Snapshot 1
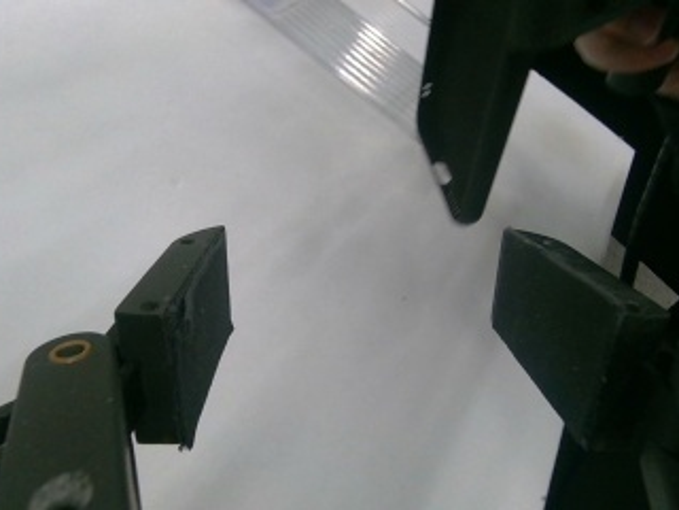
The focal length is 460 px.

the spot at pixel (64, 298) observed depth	7.3 inches.
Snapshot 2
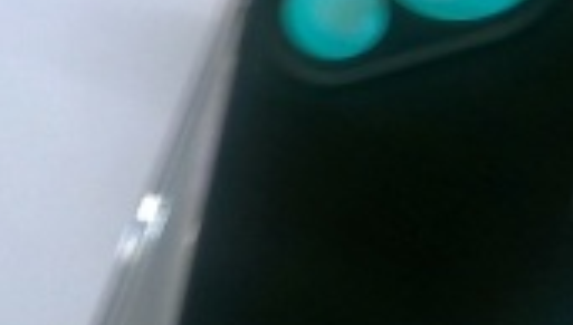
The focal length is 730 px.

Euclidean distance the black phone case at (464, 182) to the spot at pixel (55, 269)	4.5 inches.
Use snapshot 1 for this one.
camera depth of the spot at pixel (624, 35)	7.0 inches.
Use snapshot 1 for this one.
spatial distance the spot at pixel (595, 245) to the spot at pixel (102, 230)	13.9 inches.
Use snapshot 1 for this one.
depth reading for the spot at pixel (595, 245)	14.7 inches.
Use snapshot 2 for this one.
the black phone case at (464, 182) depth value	6.0 inches.
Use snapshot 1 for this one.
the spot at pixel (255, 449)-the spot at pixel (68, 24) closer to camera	The spot at pixel (255, 449).
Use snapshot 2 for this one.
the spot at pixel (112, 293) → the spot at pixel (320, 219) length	2.9 inches.
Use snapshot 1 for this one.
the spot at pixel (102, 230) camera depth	8.2 inches.
